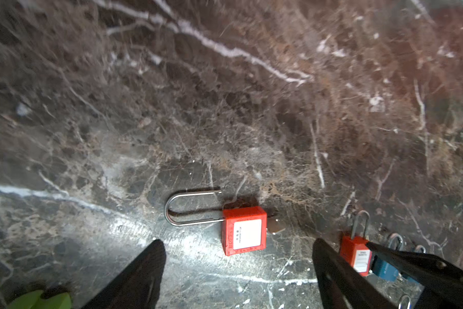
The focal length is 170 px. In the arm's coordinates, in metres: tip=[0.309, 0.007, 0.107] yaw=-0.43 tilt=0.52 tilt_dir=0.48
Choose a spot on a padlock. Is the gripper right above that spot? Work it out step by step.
Padlock: at (245, 230)
Where the gripper would land: (205, 196)
Offset right in the image ≈ 0.038 m
Offset up in the image ≈ -0.032 m
Image right, in the arm's axes = (cos(yaw), sin(yaw)) = (cos(-0.43), sin(-0.43)) = (0.909, -0.417)
Image up, in the arm's axes = (-sin(yaw), cos(yaw)) = (0.417, 0.909)
Move = offset right × image right + offset up × image up = 0.038 × (0.909, -0.417) + (-0.032) × (0.417, 0.909) = (0.021, -0.045) m
Target = tip + move = (0.309, 0.007) + (0.021, -0.045) = (0.330, -0.038) m
Length of the move = √(0.021² + (-0.045)²) = 0.050 m
Lined up (within 0.02 m)? 0.050 ≥ 0.02, so no
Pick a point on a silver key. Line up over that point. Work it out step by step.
Silver key: at (275, 226)
Where the gripper would land: (205, 196)
Offset right in the image ≈ 0.087 m
Offset up in the image ≈ -0.046 m
Image right, in the arm's axes = (cos(yaw), sin(yaw)) = (cos(-0.43), sin(-0.43)) = (0.909, -0.417)
Image up, in the arm's axes = (-sin(yaw), cos(yaw)) = (0.417, 0.909)
Move = offset right × image right + offset up × image up = 0.087 × (0.909, -0.417) + (-0.046) × (0.417, 0.909) = (0.060, -0.078) m
Target = tip + move = (0.309, 0.007) + (0.060, -0.078) = (0.369, -0.071) m
Length of the move = √(0.060² + (-0.078)²) = 0.098 m
Lined up already (within 0.02 m)? 0.098 ≥ 0.02, so no
